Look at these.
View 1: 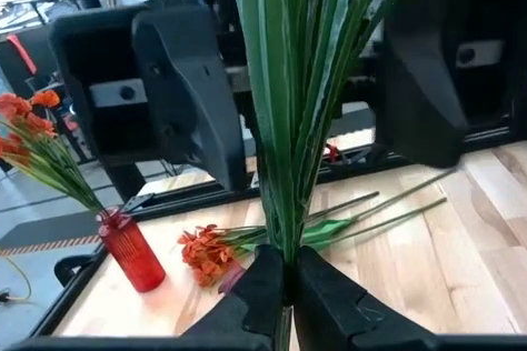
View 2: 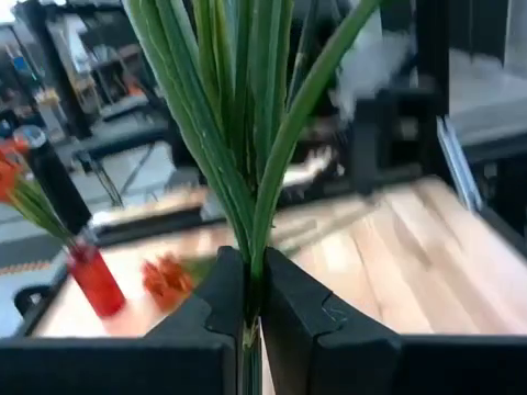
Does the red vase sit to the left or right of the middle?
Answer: left
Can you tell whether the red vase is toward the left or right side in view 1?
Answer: left
